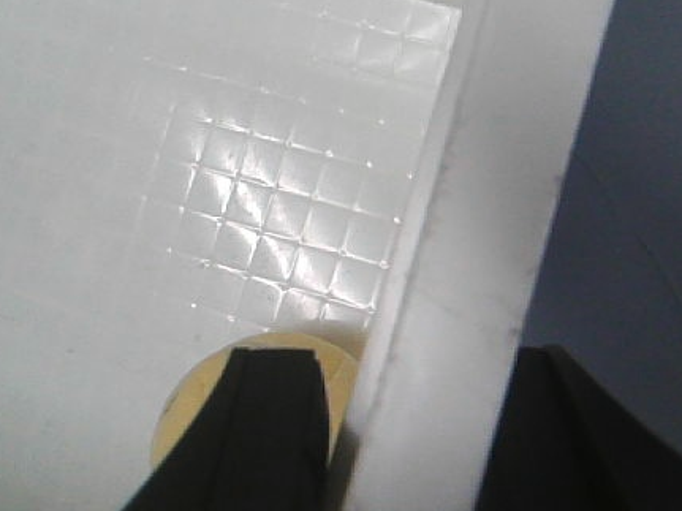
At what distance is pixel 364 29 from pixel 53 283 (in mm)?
174

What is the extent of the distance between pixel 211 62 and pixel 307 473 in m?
0.274

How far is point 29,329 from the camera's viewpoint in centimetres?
35.7

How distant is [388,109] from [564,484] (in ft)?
0.784

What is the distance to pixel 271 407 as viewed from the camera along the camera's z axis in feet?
0.314

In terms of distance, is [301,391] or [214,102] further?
[214,102]

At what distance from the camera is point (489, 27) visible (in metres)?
0.086

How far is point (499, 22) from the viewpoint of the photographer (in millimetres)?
86

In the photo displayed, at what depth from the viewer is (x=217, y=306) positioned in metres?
0.337

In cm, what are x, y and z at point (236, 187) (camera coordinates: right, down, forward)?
(-4.4, -2.9, 33.4)

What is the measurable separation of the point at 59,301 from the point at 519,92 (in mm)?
304

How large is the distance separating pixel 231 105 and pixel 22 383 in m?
0.151

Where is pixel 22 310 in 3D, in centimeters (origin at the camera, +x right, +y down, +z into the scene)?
(-13.8, 2.4, 35.8)

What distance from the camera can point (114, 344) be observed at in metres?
0.346

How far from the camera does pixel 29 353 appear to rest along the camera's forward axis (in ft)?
1.169

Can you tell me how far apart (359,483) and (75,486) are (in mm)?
299

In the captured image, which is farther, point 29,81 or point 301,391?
point 29,81

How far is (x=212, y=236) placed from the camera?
0.338 m

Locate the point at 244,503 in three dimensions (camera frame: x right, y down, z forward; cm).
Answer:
(-0.9, 2.4, 8.0)

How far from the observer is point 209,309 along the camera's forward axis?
33.8 centimetres
